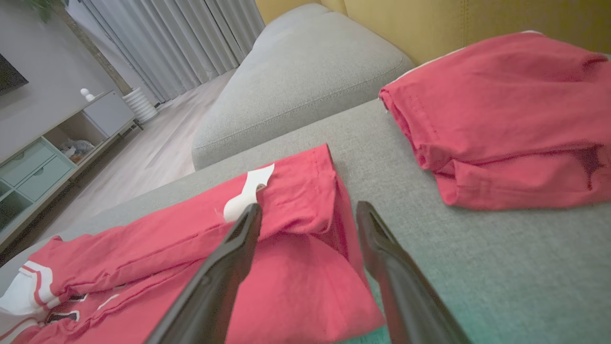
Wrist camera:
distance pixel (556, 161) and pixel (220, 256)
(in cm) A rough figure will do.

17 cm.

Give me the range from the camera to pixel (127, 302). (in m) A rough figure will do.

0.17 m.

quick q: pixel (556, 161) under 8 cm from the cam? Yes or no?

No.

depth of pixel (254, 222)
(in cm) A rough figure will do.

10 cm.

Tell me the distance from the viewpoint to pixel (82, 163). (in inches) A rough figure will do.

75 in.

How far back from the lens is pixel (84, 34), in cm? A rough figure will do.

238 cm.

